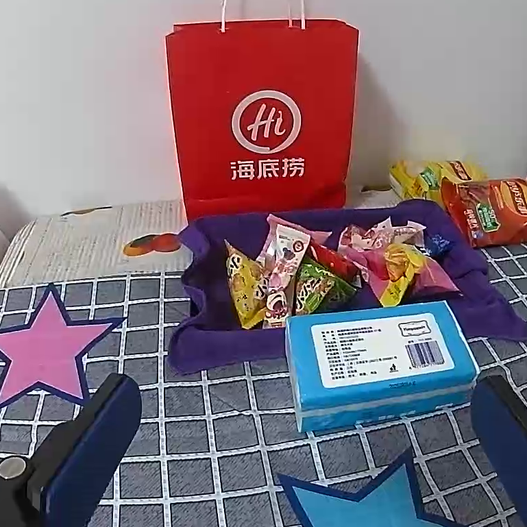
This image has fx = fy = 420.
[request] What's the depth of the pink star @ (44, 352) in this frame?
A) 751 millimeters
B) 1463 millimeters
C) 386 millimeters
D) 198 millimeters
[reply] C
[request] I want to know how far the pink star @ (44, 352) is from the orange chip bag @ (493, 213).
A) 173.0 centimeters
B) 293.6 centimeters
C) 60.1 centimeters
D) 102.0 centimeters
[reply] C
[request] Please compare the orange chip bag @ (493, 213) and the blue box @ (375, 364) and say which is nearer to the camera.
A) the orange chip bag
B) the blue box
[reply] B
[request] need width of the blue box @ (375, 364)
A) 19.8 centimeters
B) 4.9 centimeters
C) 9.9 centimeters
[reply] C
